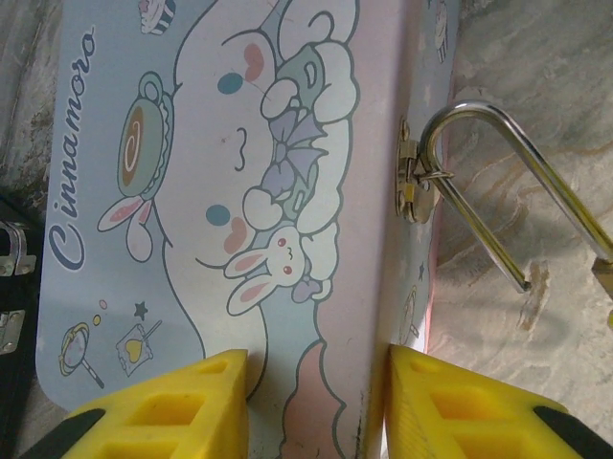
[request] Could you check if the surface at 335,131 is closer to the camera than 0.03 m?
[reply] No.
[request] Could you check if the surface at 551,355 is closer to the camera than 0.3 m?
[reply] Yes.
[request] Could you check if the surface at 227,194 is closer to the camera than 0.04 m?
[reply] No.
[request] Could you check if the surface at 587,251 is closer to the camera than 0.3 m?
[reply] Yes.
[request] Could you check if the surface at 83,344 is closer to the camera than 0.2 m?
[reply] Yes.
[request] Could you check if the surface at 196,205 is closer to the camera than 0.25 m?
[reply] Yes.
